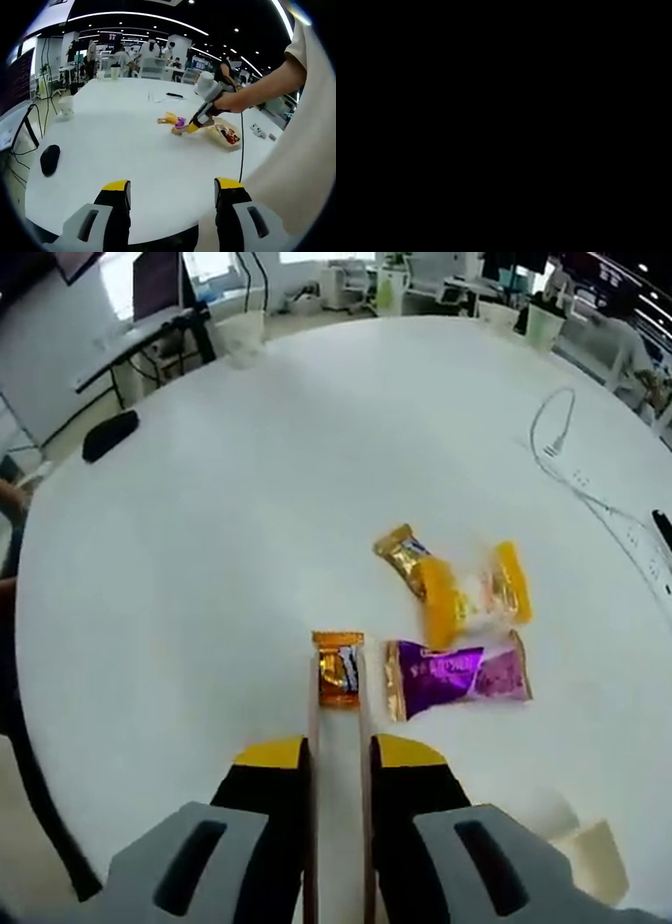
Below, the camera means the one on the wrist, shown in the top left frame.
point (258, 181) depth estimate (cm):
28.1
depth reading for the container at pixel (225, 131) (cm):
46.6
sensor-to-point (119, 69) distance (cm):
77.6
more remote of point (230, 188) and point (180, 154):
point (180, 154)
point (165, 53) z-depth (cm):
343.9
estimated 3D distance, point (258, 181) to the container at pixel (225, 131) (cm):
26.9
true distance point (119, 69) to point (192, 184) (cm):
95.3
